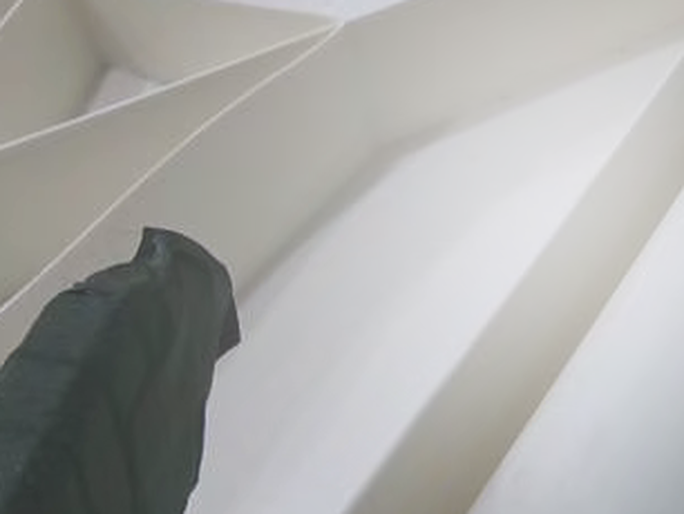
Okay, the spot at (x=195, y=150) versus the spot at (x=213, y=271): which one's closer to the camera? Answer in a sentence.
The spot at (x=213, y=271) sits closer.

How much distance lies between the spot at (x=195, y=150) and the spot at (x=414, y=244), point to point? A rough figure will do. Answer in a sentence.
It comes to 48 mm.

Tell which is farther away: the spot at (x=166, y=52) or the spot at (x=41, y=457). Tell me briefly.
Looks like the spot at (x=166, y=52).

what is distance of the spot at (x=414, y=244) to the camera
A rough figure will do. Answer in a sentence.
The camera is 188 mm from the spot at (x=414, y=244).

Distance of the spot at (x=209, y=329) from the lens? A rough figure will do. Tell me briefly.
101 mm.

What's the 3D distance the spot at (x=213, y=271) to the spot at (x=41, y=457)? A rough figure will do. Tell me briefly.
Roughly 37 mm.

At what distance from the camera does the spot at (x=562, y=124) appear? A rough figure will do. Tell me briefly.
Depth: 203 mm.

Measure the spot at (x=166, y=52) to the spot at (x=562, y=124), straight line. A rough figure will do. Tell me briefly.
Approximately 109 mm.

